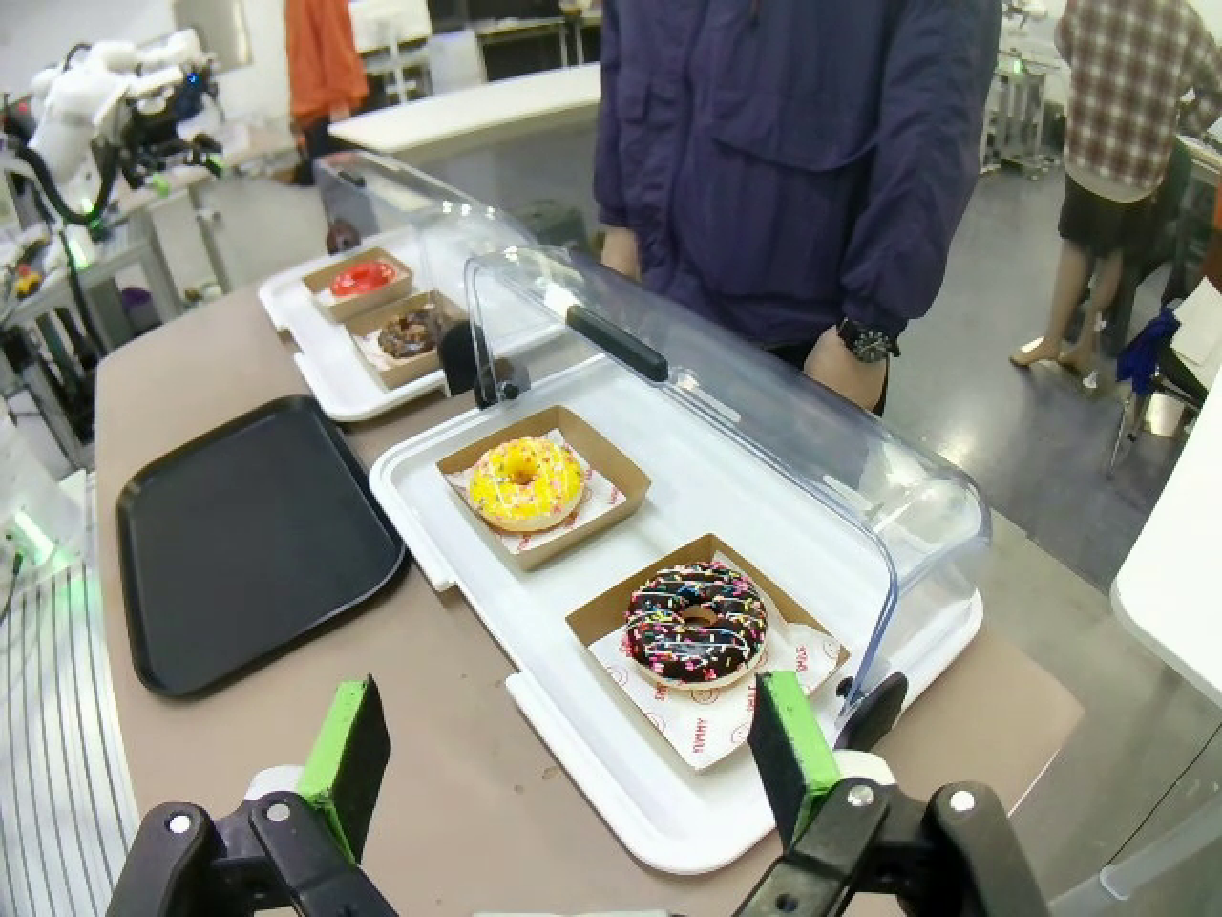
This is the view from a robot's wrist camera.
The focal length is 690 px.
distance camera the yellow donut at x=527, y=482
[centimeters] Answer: 56.0 cm
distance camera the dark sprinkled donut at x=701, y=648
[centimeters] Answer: 41.6 cm
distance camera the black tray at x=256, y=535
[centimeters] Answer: 57.7 cm
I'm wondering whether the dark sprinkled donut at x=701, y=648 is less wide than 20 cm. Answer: yep
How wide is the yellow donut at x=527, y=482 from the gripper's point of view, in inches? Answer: 3.7 in
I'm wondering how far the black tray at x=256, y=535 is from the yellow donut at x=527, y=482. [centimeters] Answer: 26.4 cm
